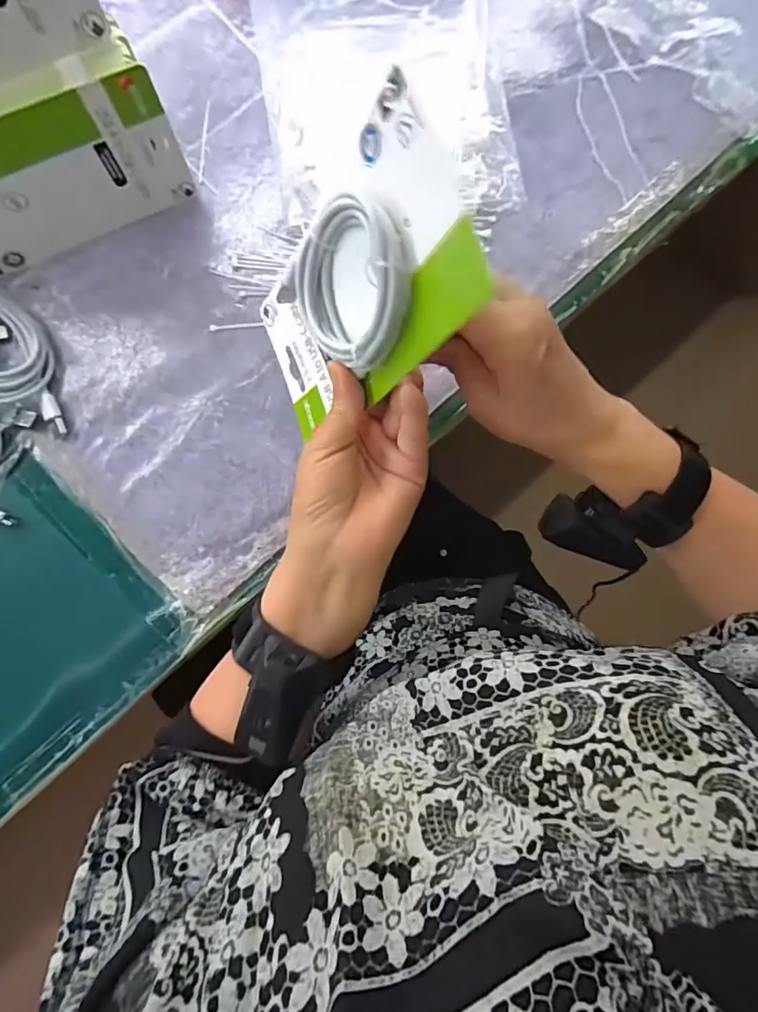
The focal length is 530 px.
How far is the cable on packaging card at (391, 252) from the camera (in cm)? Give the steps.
Edges: (398, 68), (305, 439)
Physical size ≈ 19.7 cm
Apparent size = √((398 − 305)² + (439 − 68)²) = 382 px
Distance from the camera = focal length × physical size ÷ apparent size = 530 × 19.7 ÷ 382 = 27.3 cm
